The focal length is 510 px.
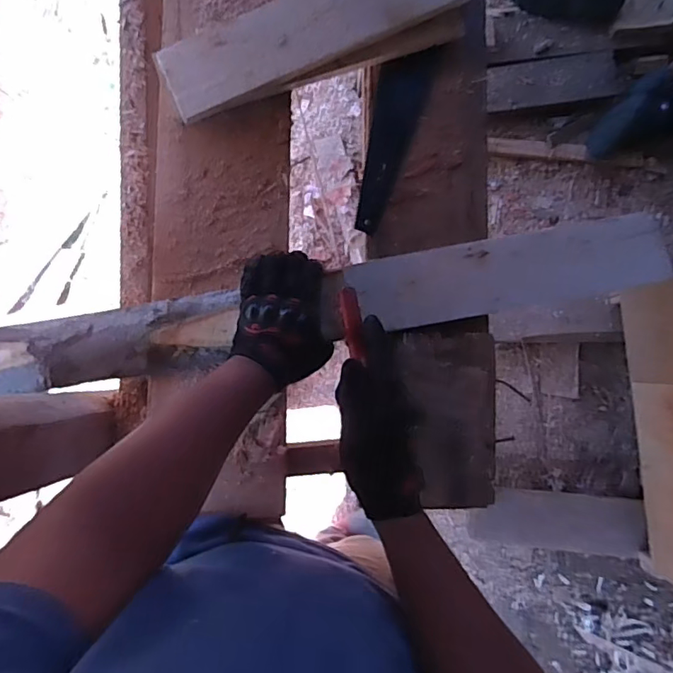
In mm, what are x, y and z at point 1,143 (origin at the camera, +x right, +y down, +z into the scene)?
(-1321, -762, 1981)

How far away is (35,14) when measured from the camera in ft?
6.552

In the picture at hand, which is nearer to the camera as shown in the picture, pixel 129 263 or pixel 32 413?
pixel 32 413

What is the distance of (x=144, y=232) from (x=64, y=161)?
5.409ft

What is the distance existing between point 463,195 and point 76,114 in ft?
6.255

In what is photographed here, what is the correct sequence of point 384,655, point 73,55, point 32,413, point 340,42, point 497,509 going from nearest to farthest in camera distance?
point 384,655
point 32,413
point 340,42
point 497,509
point 73,55

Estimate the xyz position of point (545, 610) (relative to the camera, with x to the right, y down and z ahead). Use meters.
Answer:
(0.490, 0.640, 1.235)

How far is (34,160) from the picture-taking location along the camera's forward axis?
1977mm

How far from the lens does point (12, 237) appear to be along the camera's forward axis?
1.924 m

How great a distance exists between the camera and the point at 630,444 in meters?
1.249

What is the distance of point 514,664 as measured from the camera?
1.412 ft

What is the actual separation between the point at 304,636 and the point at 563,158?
4.342ft

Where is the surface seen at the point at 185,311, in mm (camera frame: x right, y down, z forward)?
(-181, -31, 611)

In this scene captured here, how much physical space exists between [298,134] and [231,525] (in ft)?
3.681

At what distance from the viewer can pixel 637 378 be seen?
1.092m

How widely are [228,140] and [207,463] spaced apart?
0.410m

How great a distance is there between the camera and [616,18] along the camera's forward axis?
1271 mm

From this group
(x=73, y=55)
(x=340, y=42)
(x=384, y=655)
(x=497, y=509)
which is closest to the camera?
(x=384, y=655)

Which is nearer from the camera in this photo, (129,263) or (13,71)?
(129,263)

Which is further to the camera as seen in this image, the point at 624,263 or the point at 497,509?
the point at 497,509

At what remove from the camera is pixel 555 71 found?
126.5cm

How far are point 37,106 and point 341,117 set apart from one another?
1383mm

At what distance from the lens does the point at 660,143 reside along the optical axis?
50.99 inches
